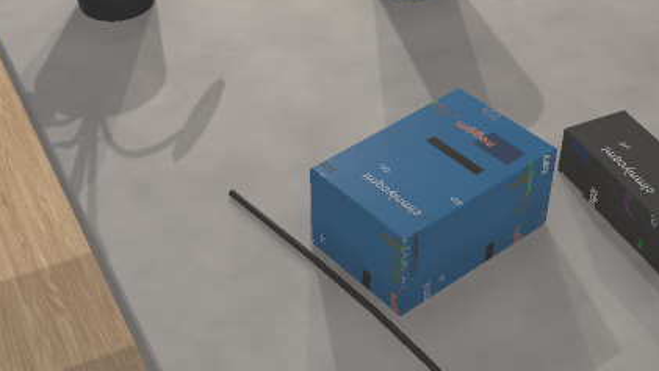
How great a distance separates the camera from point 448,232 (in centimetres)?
67.8

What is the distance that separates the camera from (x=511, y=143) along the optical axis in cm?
71.5

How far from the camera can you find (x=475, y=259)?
71.6 centimetres

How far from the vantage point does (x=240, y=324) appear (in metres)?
0.687

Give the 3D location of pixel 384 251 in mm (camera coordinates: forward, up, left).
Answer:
(674, -37, -31)

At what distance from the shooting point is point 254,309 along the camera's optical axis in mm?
696

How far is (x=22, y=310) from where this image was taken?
5.001ft

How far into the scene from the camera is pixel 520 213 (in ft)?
2.375

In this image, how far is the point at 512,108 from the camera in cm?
84.3

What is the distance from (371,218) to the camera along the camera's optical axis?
668 millimetres

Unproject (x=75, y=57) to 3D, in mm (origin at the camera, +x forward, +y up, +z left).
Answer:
(893, 100, 198)
